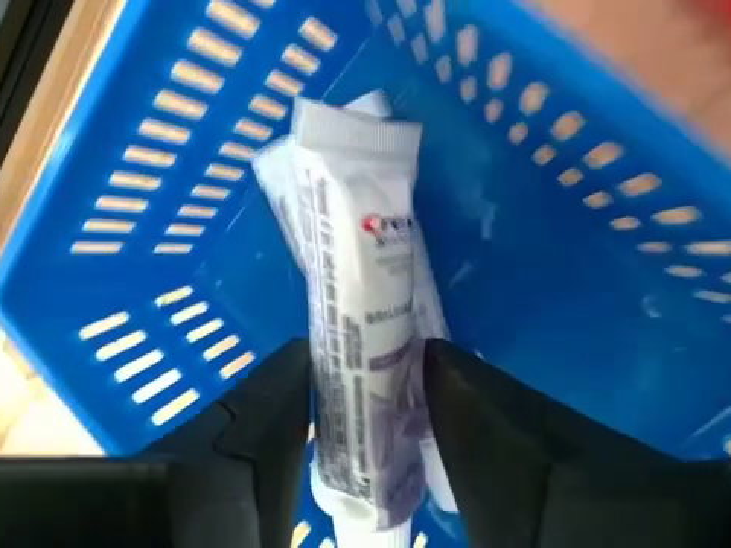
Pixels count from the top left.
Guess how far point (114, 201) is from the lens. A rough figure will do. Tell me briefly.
The distance between the lens and point (114, 201) is 11 cm.

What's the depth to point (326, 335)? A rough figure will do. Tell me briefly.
The depth at point (326, 335) is 9 cm.

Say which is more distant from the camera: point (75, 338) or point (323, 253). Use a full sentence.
Between point (323, 253) and point (75, 338), the one that lies farther from the camera is point (75, 338).

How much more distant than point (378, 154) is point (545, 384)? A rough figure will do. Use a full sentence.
Measured from the camera, point (545, 384) sits behind point (378, 154) by 4 cm.

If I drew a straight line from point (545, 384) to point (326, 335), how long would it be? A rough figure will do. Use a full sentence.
Taking depth into account, point (545, 384) and point (326, 335) are 6 cm apart.

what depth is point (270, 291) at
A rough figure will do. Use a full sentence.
From where the picture was taken, point (270, 291) is about 14 cm away.

